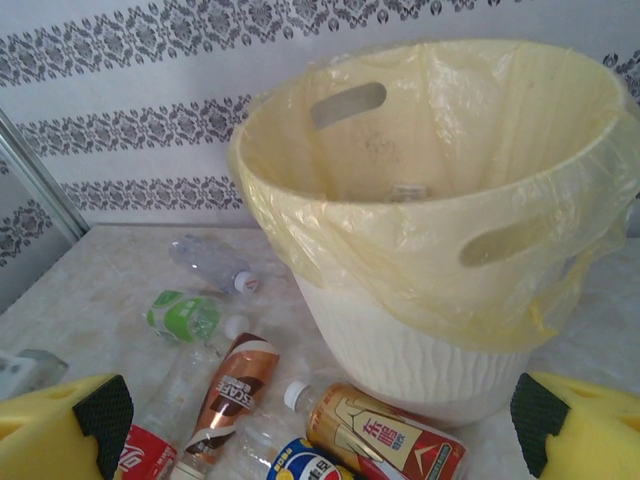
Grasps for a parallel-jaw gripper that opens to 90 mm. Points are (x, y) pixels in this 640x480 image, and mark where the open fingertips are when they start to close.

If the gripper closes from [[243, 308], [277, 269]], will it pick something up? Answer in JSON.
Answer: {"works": false, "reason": "slips"}

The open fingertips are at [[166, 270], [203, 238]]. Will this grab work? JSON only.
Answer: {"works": false, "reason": "off_balance"}

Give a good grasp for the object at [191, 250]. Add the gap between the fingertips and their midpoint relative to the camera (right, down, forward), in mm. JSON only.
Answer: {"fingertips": [[198, 288], [232, 253]], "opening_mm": 82, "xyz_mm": [-167, 42, 631]}

